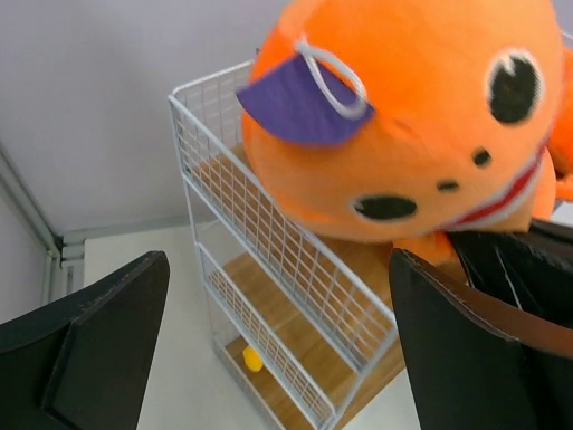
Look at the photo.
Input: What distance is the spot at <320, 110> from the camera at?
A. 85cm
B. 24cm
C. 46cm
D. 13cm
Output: D
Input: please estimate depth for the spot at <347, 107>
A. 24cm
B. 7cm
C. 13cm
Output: C
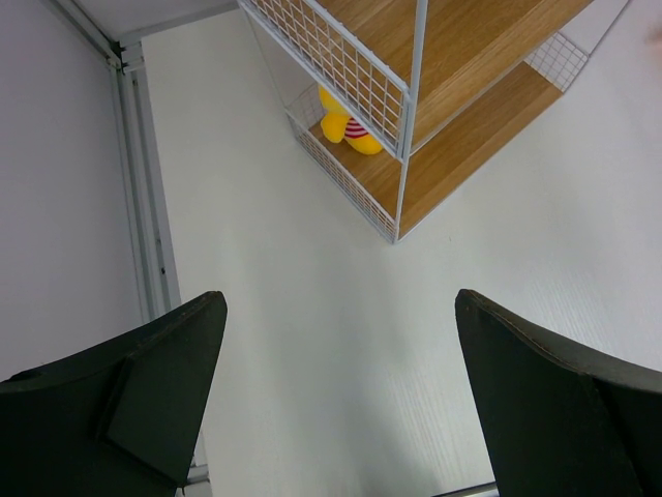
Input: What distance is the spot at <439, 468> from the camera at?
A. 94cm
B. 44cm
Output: B
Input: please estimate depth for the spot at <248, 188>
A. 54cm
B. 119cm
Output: A
